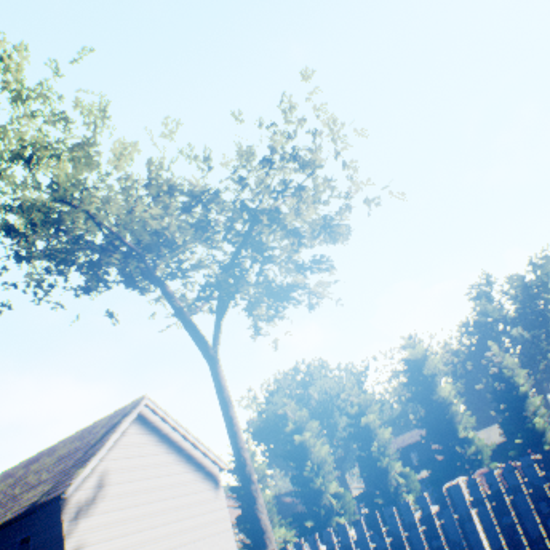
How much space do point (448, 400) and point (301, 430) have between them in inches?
472

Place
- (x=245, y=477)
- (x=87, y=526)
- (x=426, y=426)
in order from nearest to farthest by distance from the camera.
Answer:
(x=245, y=477) < (x=87, y=526) < (x=426, y=426)

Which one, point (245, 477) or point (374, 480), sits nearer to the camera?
point (245, 477)

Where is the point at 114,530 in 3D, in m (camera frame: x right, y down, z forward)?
(-7.01, 11.63, 24.97)

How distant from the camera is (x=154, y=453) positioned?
28798 mm

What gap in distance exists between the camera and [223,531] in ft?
97.8

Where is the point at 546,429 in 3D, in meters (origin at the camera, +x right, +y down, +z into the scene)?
(16.91, 9.60, 29.54)

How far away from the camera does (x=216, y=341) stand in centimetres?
2129

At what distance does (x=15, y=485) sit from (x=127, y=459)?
23.3ft

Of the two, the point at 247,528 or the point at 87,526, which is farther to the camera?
the point at 247,528

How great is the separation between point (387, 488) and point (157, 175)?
2543 cm

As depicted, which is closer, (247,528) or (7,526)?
(7,526)

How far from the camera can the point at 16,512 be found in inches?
991

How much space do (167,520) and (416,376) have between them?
1762cm

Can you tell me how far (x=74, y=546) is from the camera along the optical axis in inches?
916

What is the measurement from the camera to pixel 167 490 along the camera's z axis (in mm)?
28283

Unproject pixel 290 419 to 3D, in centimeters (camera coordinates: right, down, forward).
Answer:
(151, 1101, 3936)

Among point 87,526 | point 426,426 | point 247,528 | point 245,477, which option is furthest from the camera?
point 247,528

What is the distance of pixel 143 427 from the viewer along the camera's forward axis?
29060mm

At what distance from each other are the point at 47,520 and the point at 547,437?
27306 millimetres

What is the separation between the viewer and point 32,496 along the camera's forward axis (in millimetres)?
25830

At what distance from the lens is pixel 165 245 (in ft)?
85.3

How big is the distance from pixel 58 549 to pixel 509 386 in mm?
25845
